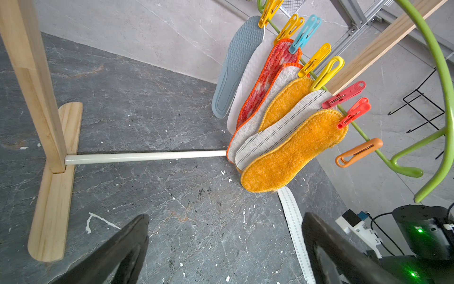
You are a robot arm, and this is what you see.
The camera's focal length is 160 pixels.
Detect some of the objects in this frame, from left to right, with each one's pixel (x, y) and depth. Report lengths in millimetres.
blue-gray shoe insole: [242, 46], 360 mm
orange fuzzy insole: [273, 170], 315 mm
red shoe insole: [280, 55], 288 mm
orange fuzzy insole: [287, 99], 283 mm
yellow plastic clothespin: [294, 23], 262 mm
blue plastic clothespin: [313, 22], 241 mm
yellow plastic clothespin: [325, 49], 243 mm
yellow plastic clothespin: [328, 73], 238 mm
red plastic clothespin: [356, 89], 222 mm
orange plastic clothespin: [359, 152], 220 mm
red plastic clothespin: [362, 106], 209 mm

